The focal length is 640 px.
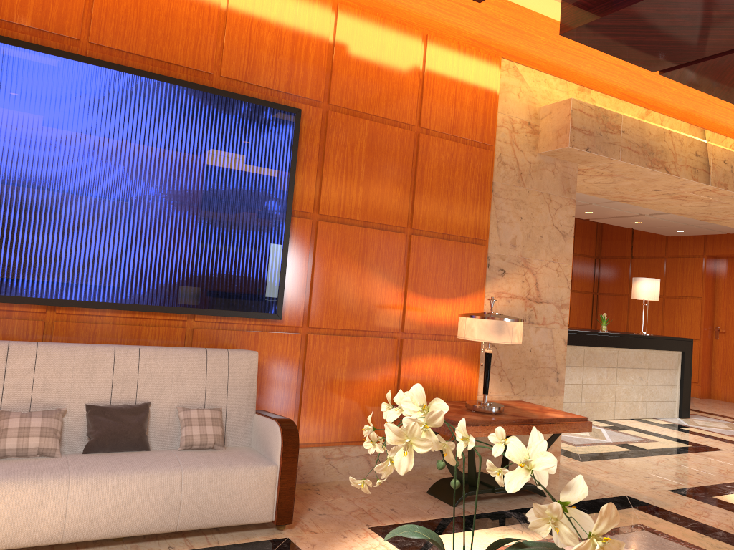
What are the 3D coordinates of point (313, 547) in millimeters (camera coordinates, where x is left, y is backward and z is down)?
(280, -3330, 1563)

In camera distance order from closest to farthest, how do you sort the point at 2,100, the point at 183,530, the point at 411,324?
the point at 183,530 → the point at 2,100 → the point at 411,324

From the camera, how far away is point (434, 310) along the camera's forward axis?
16.3 feet

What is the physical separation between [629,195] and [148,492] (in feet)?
19.6

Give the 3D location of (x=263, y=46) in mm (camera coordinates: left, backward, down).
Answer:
(702, -4308, -1381)

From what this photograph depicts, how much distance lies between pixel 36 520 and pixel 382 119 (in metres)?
3.34

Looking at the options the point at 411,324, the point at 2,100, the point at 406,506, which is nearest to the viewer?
the point at 2,100

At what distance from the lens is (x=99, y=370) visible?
11.4 feet

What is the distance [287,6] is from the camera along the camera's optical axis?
4405mm

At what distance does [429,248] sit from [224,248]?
1.66 m

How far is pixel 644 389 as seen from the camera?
346 inches

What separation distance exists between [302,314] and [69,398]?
157cm

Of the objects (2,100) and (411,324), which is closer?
(2,100)

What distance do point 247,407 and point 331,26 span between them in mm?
2718

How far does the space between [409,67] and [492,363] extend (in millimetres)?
2508

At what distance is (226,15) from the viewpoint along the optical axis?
13.7ft

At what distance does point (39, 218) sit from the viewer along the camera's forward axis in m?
3.55

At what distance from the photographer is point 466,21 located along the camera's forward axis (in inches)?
207

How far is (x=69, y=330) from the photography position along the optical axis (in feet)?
12.0

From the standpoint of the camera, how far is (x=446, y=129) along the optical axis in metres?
5.08

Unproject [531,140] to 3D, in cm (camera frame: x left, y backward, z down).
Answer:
(-145, -561, -97)

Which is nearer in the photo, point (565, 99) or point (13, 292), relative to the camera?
point (13, 292)

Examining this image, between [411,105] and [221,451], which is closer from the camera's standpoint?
[221,451]
